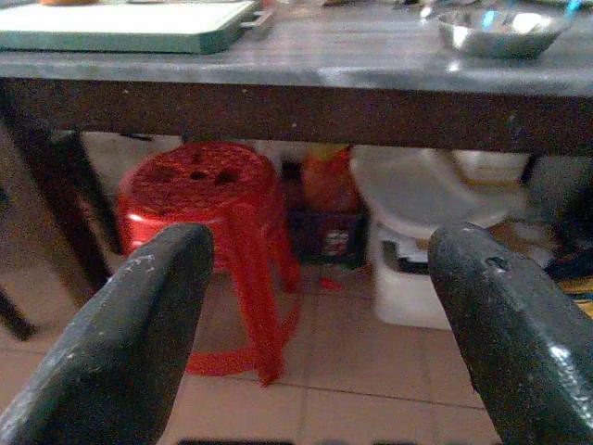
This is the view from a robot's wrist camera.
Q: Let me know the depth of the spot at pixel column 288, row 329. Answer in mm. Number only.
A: 961
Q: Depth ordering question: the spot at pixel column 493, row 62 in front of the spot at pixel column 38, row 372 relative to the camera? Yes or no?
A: No.
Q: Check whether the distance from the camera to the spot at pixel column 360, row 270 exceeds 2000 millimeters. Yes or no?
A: No.
